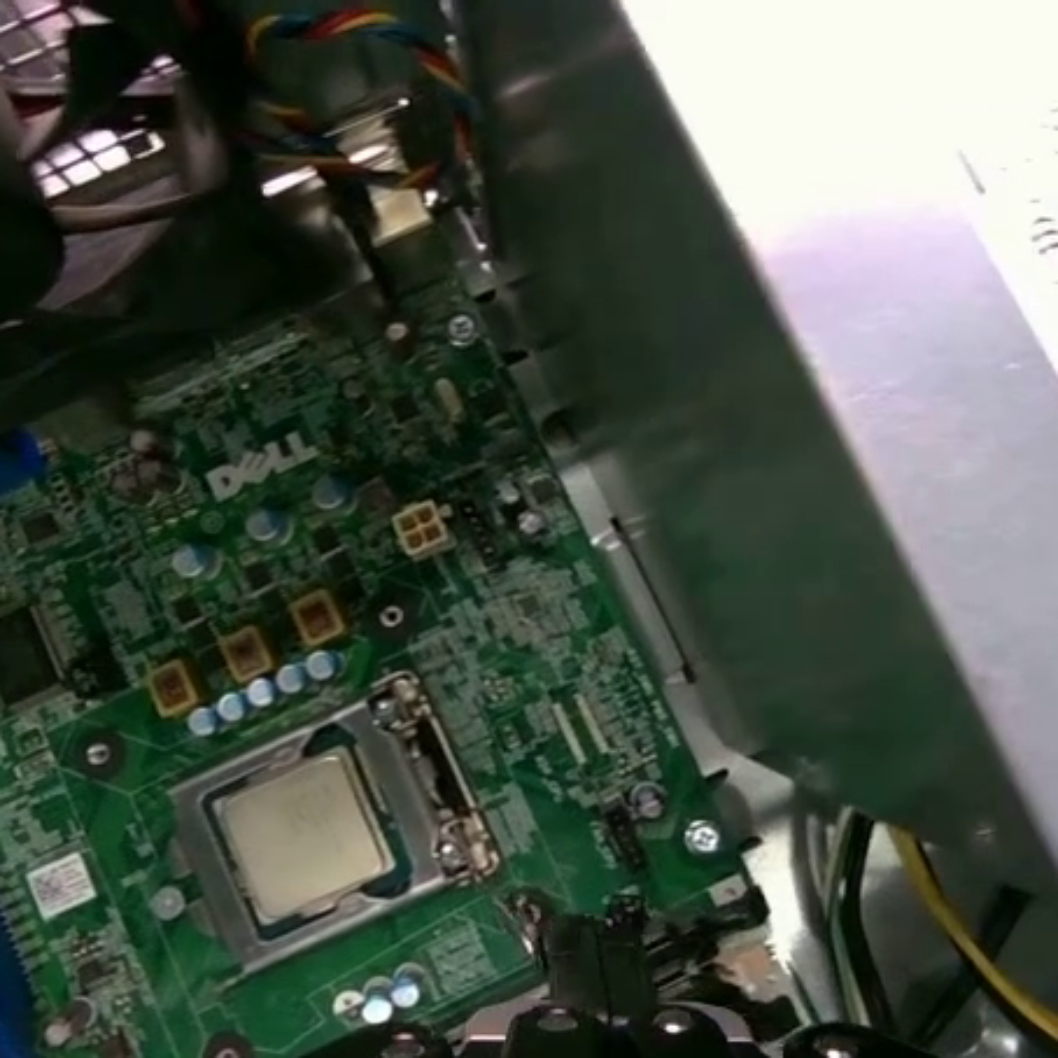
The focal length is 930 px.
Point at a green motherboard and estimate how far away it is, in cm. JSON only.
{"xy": [147, 607], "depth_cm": 21.8}
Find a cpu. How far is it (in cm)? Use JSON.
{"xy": [304, 835], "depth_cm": 20.6}
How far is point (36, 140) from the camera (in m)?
0.12
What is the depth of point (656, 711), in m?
0.21
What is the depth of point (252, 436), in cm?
22.2
